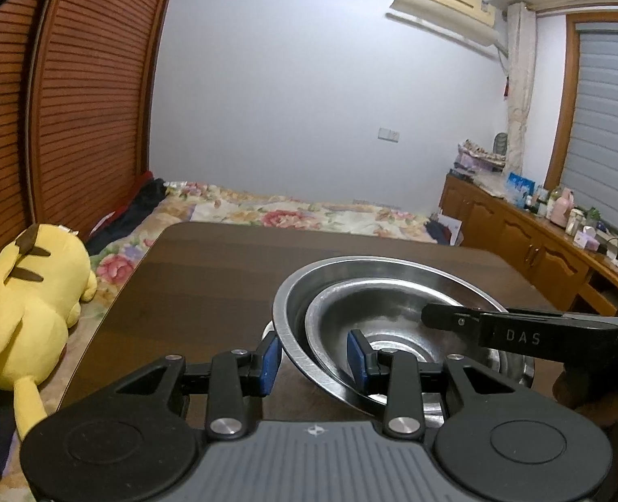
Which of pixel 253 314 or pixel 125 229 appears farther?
pixel 125 229

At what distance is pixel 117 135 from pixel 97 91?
0.254 meters

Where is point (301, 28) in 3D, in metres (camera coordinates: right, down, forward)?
(-0.067, -1.634, 1.757)

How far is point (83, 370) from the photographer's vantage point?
0.192 meters

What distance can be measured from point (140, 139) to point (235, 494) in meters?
1.425

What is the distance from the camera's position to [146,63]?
0.968 m

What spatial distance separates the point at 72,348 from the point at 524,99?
9.283ft

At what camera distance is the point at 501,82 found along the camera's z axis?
195.1cm

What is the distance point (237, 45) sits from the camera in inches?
69.83

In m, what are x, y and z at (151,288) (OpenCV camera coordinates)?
(-0.187, 0.042, 0.319)

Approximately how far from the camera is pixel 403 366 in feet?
0.287

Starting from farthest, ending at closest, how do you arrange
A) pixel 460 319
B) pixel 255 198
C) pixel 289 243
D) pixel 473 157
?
pixel 473 157, pixel 255 198, pixel 289 243, pixel 460 319

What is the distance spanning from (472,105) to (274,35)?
168.5cm

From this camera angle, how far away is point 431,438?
0.055 meters

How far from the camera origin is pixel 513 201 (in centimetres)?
164.3

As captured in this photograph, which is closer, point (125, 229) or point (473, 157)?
point (125, 229)

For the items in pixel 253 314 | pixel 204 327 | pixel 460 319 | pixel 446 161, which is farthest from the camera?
pixel 446 161

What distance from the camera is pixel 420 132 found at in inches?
85.59

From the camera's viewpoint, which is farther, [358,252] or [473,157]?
[473,157]

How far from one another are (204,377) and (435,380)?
0.078 m

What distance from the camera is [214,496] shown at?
0.123 ft

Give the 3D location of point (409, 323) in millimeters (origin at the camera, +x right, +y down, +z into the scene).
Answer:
(75, 54, 212)

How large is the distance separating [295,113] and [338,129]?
341 millimetres
